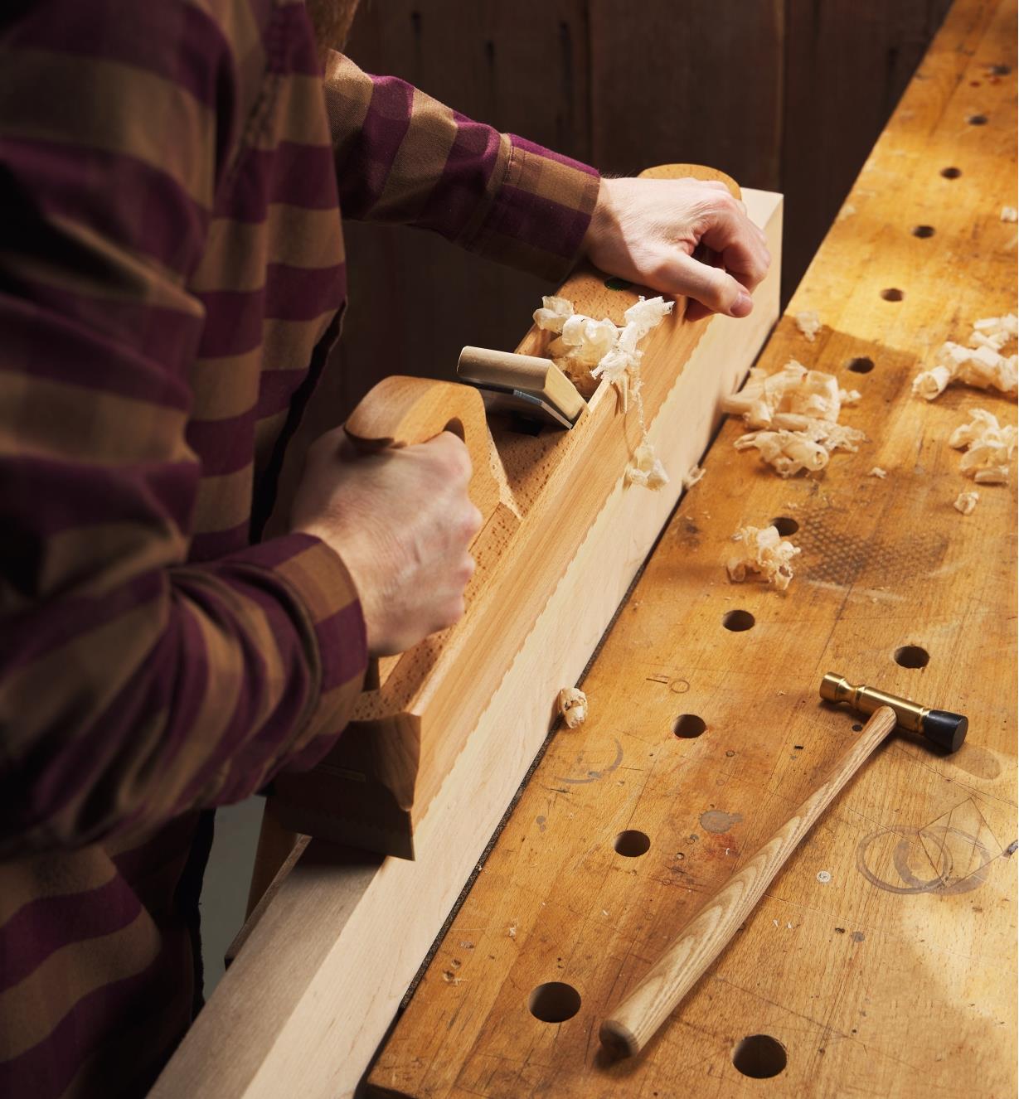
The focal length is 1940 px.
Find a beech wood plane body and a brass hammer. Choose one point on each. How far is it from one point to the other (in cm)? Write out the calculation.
Beech wood plane body: pixel (507, 577), depth ≈ 100.2 cm
Brass hammer: pixel (766, 867), depth ≈ 99.1 cm
Difference across the image ≈ 19.9 cm
Depth difference = 100.2 - 99.1 = 1.1 cm
Total distance = √(difference across the image² + depth difference²) = √(19.9² + 1.1²) = 19.9 cm
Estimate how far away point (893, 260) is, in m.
1.438
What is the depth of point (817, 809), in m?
1.023
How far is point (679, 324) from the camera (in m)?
1.188
